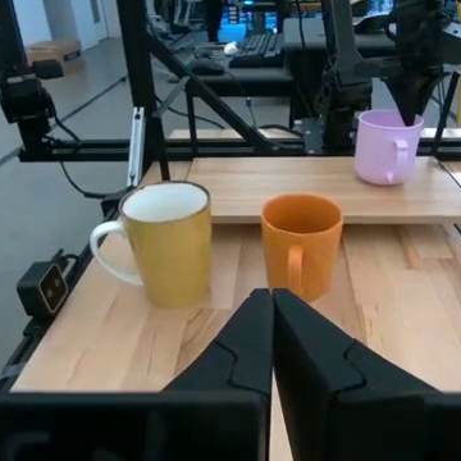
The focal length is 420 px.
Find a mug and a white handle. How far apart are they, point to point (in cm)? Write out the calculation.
Mug: at (164, 223), depth ≈ 40.5 cm
White handle: at (109, 228), depth ≈ 42.7 cm
Difference across the image ≈ 6.0 cm
Depth difference = 42.7 − 40.5 = 2.2 cm
Total distance = √(difference across the image² + depth difference²) = √(6.0² + 2.2²) = 6.4 cm
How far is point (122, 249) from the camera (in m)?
0.57
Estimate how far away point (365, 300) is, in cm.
46.9
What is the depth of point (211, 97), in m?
0.74
